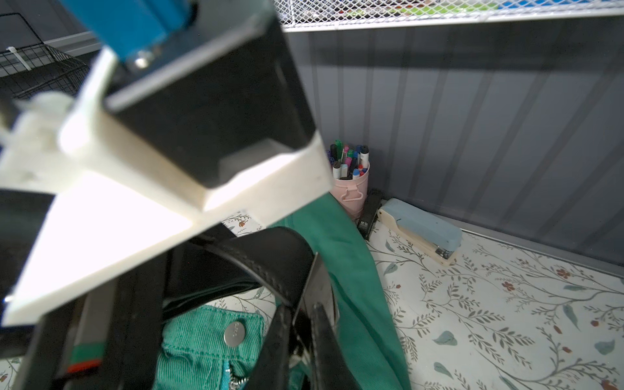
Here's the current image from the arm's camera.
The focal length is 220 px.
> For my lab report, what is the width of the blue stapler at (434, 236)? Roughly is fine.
roughly 0.07 m
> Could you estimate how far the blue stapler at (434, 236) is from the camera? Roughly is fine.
roughly 0.38 m
